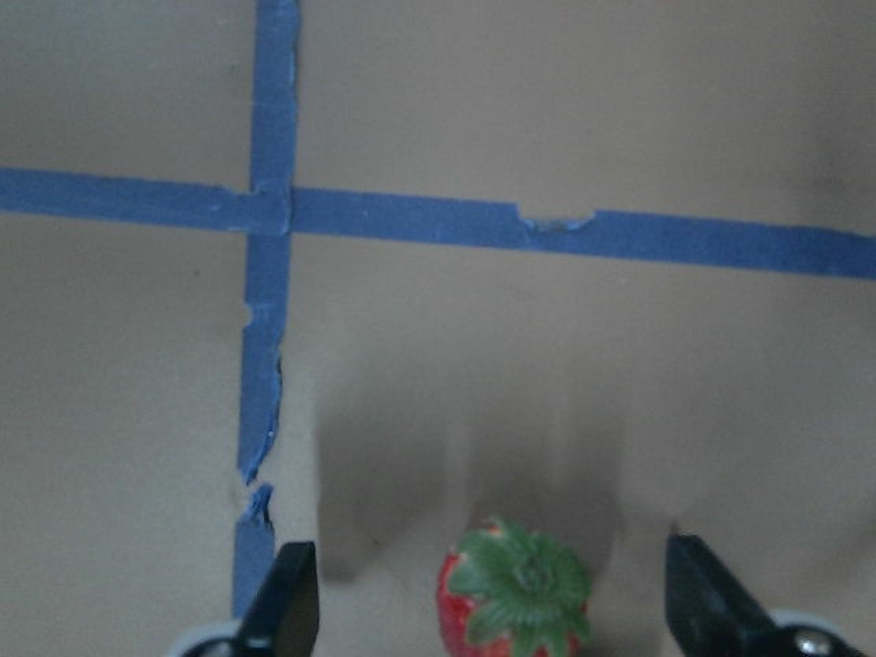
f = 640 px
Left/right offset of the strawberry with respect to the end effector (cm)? right: 0.2
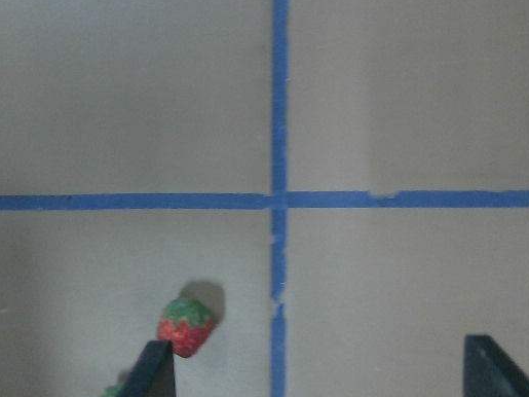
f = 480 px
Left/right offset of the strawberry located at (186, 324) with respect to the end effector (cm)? left: 6.7
